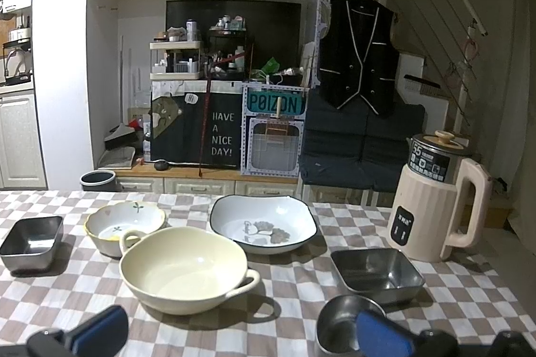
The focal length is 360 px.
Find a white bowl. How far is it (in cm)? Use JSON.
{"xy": [266, 225], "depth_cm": 68.8}
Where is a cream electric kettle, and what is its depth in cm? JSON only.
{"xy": [432, 191], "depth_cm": 53.3}
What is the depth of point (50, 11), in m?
1.748
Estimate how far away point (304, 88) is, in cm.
202.5
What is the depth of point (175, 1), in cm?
210.2
